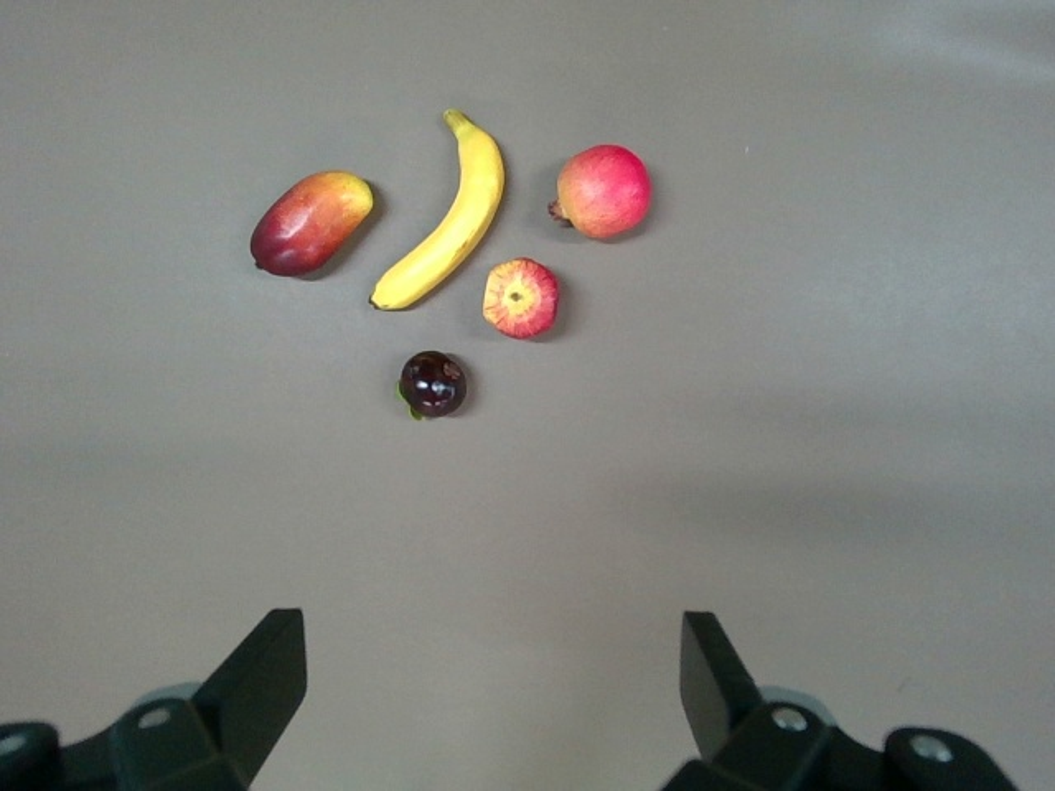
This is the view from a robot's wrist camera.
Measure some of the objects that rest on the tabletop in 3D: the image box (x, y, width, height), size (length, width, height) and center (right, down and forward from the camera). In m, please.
- yellow banana: [371, 109, 133, 201], [0.184, 0.075, 0.039], [-0.071, -0.155, 0.579] m
- red mango: [251, 171, 122, 106], [0.118, 0.062, 0.051], [-0.192, -0.155, 0.584] m

